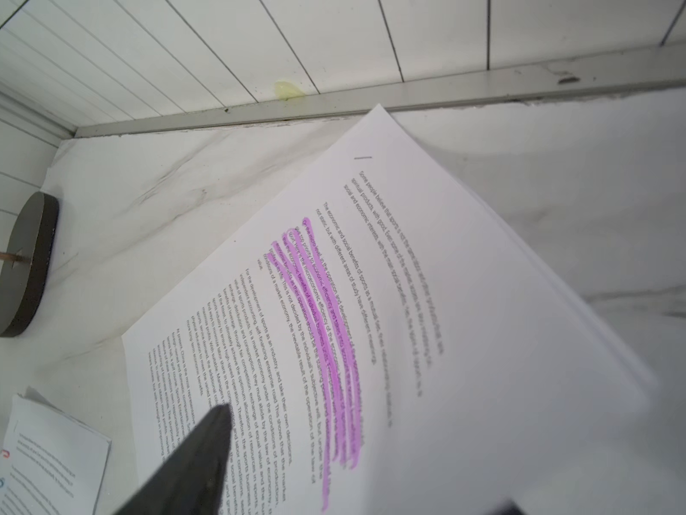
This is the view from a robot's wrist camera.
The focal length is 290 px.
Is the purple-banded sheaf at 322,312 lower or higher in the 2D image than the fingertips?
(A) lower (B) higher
(B) higher
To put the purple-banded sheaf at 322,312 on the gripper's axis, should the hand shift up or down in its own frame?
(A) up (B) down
(B) down
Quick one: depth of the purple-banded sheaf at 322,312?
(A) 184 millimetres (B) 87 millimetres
(A) 184 millimetres
